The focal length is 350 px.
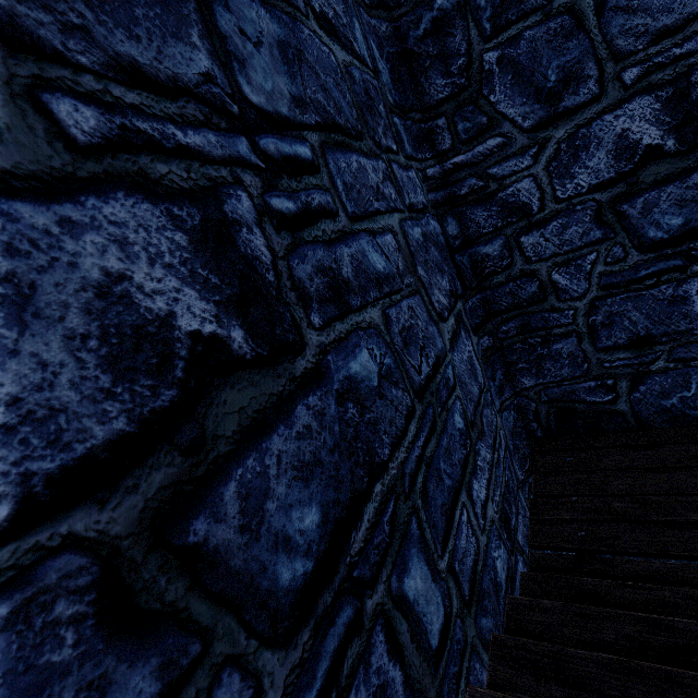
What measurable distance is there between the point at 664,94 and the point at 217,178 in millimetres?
3458

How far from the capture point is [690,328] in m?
3.05

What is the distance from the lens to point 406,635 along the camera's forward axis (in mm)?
1341

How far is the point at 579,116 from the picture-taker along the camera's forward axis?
2865 mm

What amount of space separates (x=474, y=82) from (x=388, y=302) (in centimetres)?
257

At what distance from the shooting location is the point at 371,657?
3.78 ft

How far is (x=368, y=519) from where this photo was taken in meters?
1.31

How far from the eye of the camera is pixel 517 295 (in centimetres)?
356

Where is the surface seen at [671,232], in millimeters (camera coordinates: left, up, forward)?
(-2658, 958, 2879)

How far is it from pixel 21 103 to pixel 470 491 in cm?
259

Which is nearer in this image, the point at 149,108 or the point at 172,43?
the point at 149,108

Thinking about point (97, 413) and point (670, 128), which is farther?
point (670, 128)

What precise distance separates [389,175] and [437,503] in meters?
2.10

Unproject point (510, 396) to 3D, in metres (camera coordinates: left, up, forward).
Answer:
(-1.75, -0.51, 3.77)

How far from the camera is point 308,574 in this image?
1.01 m

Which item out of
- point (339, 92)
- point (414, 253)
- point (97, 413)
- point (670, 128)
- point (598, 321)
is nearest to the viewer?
point (97, 413)

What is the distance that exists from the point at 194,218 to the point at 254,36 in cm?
102

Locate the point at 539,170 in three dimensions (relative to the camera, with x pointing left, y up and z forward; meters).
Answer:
(-1.70, 1.59, 3.11)

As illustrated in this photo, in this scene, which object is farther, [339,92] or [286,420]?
[339,92]

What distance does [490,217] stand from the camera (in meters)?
3.41

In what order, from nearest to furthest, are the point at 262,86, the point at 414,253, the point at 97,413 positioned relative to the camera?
the point at 97,413, the point at 262,86, the point at 414,253

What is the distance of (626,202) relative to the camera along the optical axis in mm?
2932

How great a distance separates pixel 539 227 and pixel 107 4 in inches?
133
